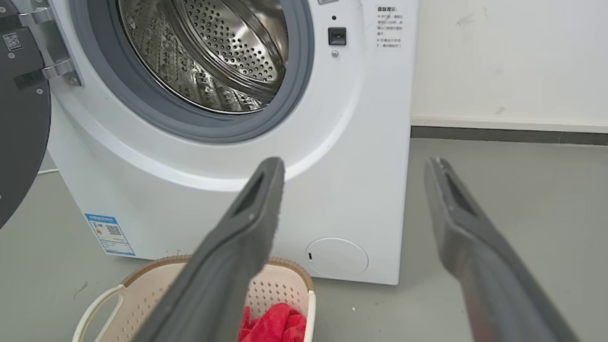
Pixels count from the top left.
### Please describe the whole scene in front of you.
A white front-loading washing machine stands on a grey floor with its round door open, showing a metal drum. In front of it is a light-coloured basket with a brown rim and some red fabric inside. My two grey gripper fingers are open in the foreground, and a white wall is behind on the right.

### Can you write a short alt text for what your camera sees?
An open white front-loading washing machine with a laundry basket holding red fabric in front of it.

### Please tell me the depth of the spot at pixel <326, 85> as seen from the camera. Answer in centimeters.
about 48.3cm

### Range to the spot at pixel <98, 236> (centimeters)?
about 78.6cm

### What's the range from the camera to the white wall @ <538, 0> (centimeters)?
about 81.6cm

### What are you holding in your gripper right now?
Nothing

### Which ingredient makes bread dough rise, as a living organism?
Yeast

